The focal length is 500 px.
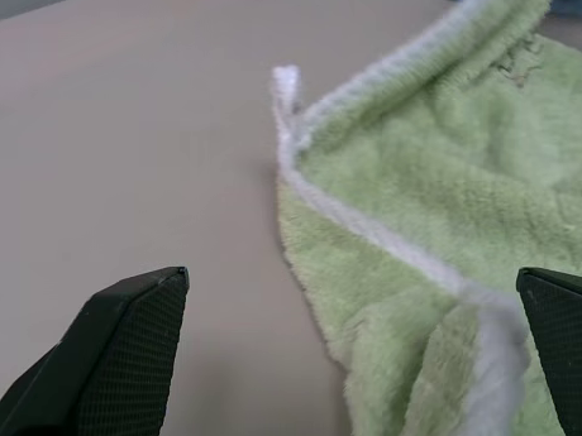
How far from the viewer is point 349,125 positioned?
208 mm

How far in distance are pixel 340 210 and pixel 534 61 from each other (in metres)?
0.16

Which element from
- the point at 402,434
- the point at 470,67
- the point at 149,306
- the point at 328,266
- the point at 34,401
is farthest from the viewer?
the point at 470,67

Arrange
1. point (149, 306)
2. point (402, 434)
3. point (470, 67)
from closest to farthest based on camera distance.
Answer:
point (149, 306) → point (402, 434) → point (470, 67)

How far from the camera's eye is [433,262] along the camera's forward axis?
16.4 cm

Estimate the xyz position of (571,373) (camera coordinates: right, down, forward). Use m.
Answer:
(0.048, 0.026, 0.082)

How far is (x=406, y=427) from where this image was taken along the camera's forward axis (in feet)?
0.37

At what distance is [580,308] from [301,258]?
0.365 ft

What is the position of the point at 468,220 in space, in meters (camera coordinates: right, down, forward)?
(0.066, 0.001, 0.185)

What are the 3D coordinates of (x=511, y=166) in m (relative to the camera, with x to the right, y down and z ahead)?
(0.093, -0.022, 0.208)

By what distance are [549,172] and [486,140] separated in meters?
0.03

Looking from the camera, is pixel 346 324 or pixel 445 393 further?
pixel 346 324

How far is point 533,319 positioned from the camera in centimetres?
9.6

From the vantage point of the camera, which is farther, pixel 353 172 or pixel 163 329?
pixel 353 172

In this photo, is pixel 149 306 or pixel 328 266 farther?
pixel 328 266

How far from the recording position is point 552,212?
6.81 inches

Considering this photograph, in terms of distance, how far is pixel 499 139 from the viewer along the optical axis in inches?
8.85

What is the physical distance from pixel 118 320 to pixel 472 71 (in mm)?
223

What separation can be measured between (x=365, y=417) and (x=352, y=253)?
0.215 ft

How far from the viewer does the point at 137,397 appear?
0.07m

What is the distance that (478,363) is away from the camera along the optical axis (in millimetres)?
107

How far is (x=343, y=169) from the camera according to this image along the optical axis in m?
0.20
